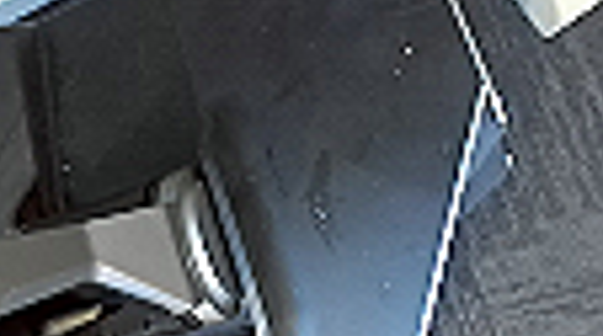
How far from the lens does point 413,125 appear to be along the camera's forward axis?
40.7 cm

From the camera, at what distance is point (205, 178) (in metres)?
0.394

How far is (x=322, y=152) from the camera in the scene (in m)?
0.415

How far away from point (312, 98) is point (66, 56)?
309mm

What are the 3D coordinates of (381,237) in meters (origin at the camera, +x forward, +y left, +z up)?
(0.399, -0.065, -0.058)

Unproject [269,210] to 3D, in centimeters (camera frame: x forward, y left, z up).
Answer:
(41.5, 2.9, -3.8)

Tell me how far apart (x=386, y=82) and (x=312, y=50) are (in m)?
0.072

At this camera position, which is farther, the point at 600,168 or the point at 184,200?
the point at 600,168

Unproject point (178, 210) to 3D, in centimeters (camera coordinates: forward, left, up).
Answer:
(33.9, 9.2, -3.2)

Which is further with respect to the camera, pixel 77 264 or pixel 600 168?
pixel 600 168

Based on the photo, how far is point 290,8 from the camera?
1.432ft

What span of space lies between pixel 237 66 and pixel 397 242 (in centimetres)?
21.3

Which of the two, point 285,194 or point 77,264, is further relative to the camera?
point 285,194

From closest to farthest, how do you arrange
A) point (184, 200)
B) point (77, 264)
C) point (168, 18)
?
point (77, 264) < point (184, 200) < point (168, 18)

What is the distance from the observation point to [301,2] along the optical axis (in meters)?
0.436

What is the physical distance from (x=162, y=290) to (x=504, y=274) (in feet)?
1.760

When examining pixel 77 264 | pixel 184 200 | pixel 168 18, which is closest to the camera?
pixel 77 264

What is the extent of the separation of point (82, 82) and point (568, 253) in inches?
25.83

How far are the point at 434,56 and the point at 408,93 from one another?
0.037m

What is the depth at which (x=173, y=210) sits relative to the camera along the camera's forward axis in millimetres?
336

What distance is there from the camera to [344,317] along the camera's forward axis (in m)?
0.395

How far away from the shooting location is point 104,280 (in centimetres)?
25.6

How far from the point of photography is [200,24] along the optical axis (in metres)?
0.451
